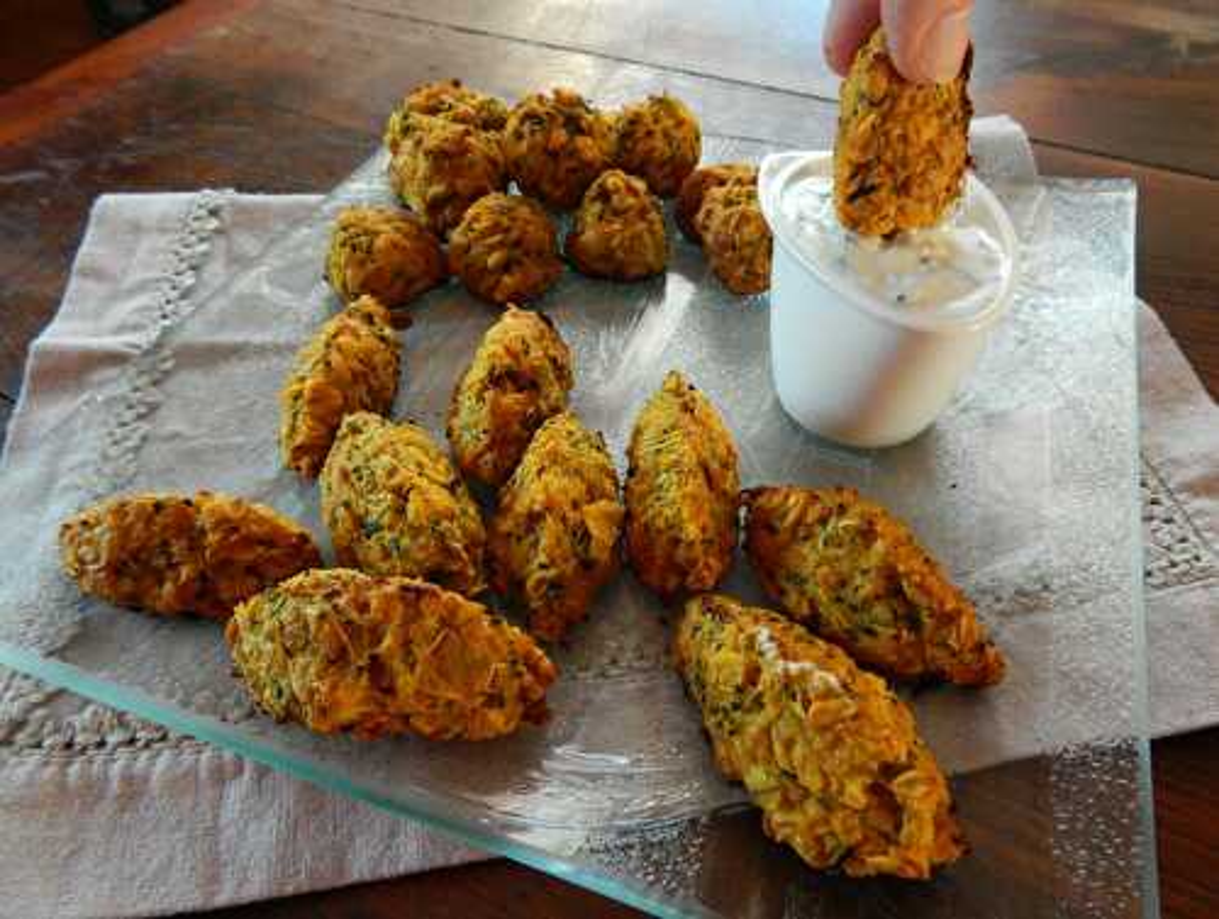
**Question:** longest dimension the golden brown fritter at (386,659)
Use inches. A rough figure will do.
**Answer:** Around 3 in long.

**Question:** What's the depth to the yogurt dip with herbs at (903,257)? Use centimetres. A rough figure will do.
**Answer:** Its depth is about 42 cm.

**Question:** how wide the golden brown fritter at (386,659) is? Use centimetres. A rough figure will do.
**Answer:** 4 cm or so.

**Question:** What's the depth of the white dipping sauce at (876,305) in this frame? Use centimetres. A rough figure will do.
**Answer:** Around 42 cm.

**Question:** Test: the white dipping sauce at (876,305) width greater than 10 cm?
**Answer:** no

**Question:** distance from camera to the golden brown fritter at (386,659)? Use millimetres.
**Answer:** The depth is 364 mm.

